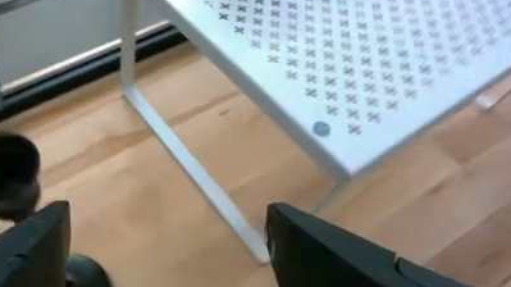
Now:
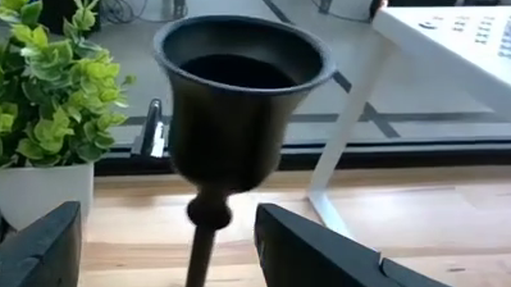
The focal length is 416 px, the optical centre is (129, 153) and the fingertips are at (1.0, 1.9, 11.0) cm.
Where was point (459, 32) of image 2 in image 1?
out of view
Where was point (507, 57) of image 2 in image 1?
out of view
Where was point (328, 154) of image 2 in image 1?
[125, 55]
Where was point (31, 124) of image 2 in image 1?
out of view
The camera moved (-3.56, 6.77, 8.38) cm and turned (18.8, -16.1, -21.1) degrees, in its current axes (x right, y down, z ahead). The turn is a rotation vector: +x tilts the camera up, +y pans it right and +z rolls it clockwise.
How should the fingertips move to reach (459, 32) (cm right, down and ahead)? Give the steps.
In image 1: out of view, so can't triangulate
Depth by eye ~ 22.2 cm
Right of the camera ~ 17.8 cm
Down from the camera ~ -6.5 cm
Offset = (right, down, depth) - fingertips = (17.8, -6.5, 22.2) - (1.0, 1.9, 11.0) = (16.8, -8.4, 11.2) cm
If I closed now, would that point be between the fingertips? no
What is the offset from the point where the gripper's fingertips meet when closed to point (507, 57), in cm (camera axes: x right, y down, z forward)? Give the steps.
In image 1: out of view, so can't triangulate
Depth by eye ~ 20.0 cm
Right of the camera ~ 18.4 cm
Down from the camera ~ -4.7 cm
Offset = (right, down, depth) - fingertips = (18.4, -4.7, 20.0) - (1.0, 1.9, 11.0) = (17.4, -6.6, 9.0) cm
If I closed now, would that point be between the fingertips? no
